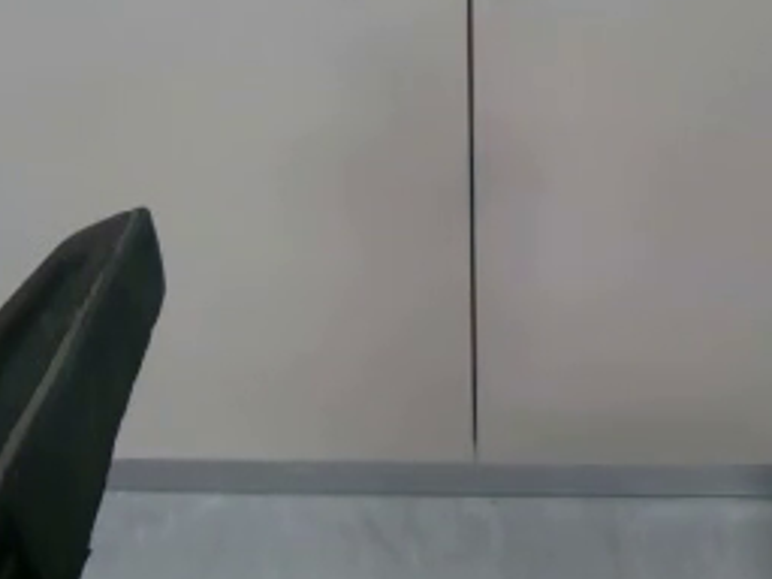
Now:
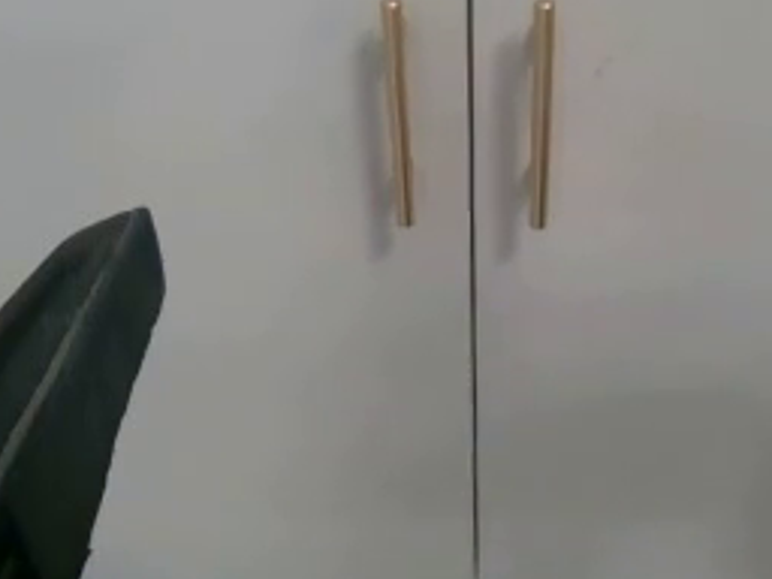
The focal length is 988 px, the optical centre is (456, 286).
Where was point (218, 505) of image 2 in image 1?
[174, 340]
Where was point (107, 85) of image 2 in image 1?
out of view
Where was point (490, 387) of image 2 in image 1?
[490, 173]
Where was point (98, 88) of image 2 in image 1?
out of view
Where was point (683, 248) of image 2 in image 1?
out of view
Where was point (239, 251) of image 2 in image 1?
out of view
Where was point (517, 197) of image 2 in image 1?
out of view
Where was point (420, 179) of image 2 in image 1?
out of view
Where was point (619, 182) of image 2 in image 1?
out of view
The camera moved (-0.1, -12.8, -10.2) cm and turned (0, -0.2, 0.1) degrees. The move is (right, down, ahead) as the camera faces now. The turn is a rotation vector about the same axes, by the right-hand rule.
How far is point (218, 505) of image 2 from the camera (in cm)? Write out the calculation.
Same point in image 1: (174, 340)
Lens distortion: small
Without the rotation = (174, 340) rotated by (0, 0.2, -0.1) degrees = (178, 340)
Parallax in y = 340 - 505 = -165 px
Pixels from centre = 340 - 286 = 54 px
Depth = (focal length * move down - pixels from centre * move ahead) / parallax = (988 * (-12.8) - 54 * (-10.2)) / (-165) = (-12646.4 - (-550.8)) / (-165) = -12095.6 / (-165) = 73.3 cm
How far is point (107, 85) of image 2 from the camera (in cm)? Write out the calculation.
Same point in image 1: out of view, so can't triangulate
Depth ~ 49.9 cm
